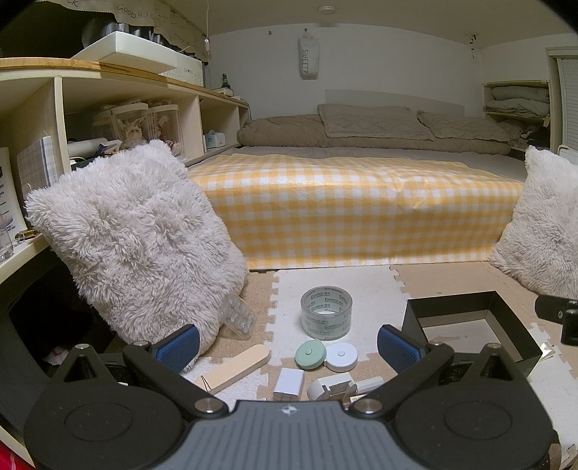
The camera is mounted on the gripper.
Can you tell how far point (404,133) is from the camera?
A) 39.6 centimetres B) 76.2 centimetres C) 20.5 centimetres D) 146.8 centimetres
D
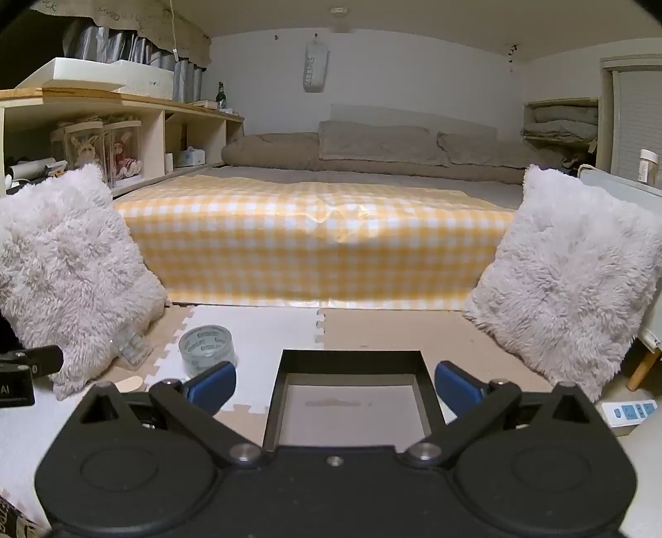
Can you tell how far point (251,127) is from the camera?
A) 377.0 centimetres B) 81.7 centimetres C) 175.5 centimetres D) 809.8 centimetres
C
